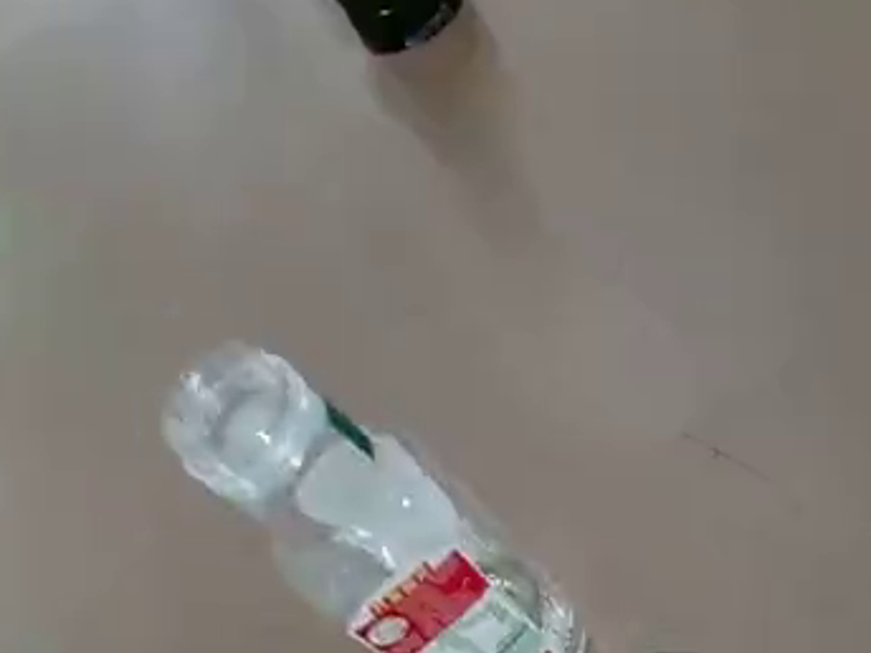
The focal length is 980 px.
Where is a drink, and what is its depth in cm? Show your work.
Location: (375, 537)
Edge pixels: (307, 599), (428, 470)
Size in the image = sqrt((428 - 307)**2 + (599 - 470)**2) = 177 px
True size ~ 5.6 cm
Distance = focal length * true size / size in the image = 980 * 5.6 / 177 = 31.0 cm
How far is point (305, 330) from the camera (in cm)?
58.7
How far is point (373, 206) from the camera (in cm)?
62.9
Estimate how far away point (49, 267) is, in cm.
78.4
